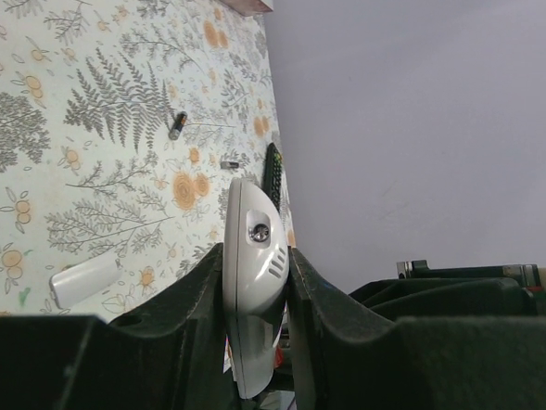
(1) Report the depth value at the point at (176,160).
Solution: 0.424 metres
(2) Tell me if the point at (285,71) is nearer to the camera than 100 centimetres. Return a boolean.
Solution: true
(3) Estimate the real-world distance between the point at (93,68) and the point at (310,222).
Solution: 0.571 metres
